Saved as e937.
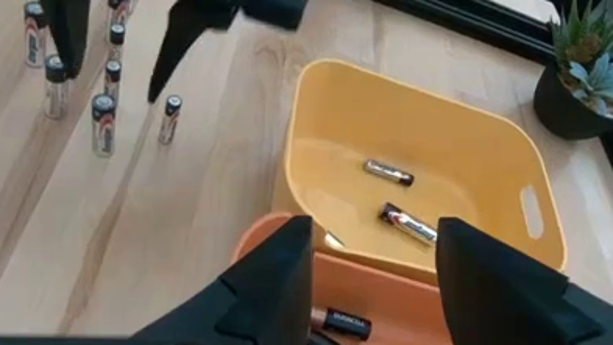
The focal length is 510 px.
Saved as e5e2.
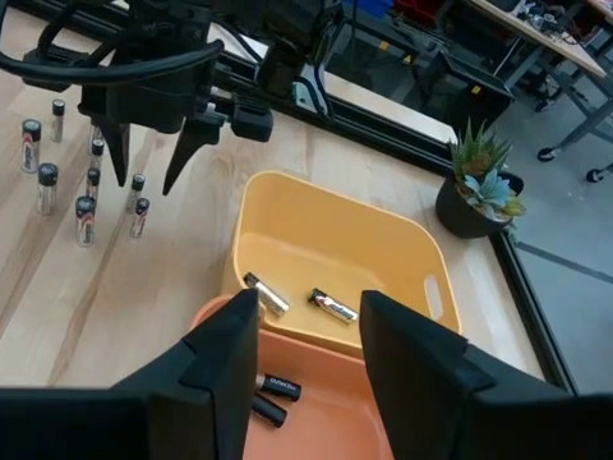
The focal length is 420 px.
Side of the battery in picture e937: left.
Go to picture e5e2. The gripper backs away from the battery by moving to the right.
